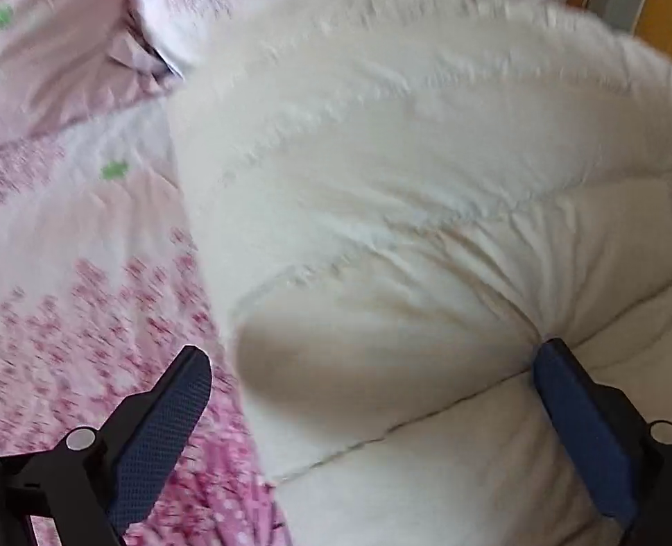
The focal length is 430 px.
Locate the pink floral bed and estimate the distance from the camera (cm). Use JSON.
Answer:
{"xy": [30, 278], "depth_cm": 21.5}

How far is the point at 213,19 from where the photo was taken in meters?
0.335

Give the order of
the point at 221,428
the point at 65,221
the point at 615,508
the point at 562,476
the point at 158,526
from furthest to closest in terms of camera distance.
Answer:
the point at 65,221, the point at 221,428, the point at 158,526, the point at 562,476, the point at 615,508

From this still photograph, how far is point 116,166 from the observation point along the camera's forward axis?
280 millimetres

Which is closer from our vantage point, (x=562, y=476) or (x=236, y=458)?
(x=562, y=476)

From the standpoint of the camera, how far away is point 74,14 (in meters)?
0.265

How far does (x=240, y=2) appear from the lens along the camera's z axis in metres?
0.328

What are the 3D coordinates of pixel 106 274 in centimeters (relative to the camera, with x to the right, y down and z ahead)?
(-13.2, 0.3, 22.2)

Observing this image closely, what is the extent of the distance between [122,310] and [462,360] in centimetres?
17.8

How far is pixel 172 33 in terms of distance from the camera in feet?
1.121

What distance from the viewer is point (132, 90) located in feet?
1.098

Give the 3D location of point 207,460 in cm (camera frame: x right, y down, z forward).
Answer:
(-5.5, 7.9, 16.4)

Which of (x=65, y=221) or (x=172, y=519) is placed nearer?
(x=172, y=519)

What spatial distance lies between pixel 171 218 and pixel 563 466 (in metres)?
0.244

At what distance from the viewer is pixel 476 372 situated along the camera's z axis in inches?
4.31

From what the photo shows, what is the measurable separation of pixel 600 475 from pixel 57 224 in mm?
302

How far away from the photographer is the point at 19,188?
25.0 cm
